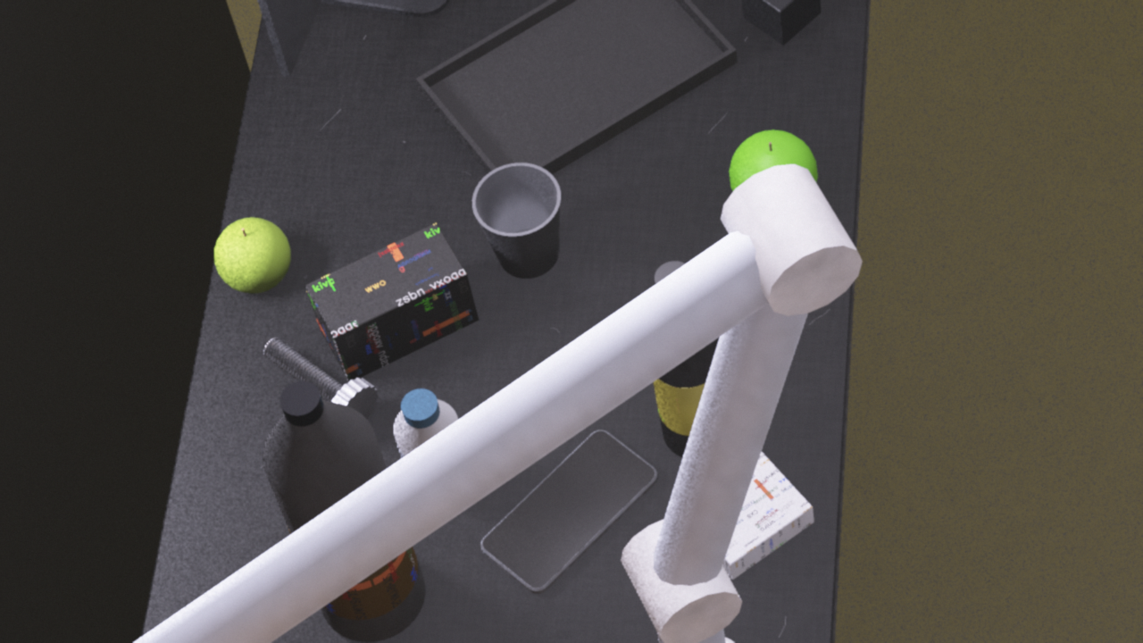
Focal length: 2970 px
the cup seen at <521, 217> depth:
2.6 m
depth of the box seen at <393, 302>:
2.5 m
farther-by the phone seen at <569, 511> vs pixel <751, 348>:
0.5 m
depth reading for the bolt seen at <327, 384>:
2.5 m
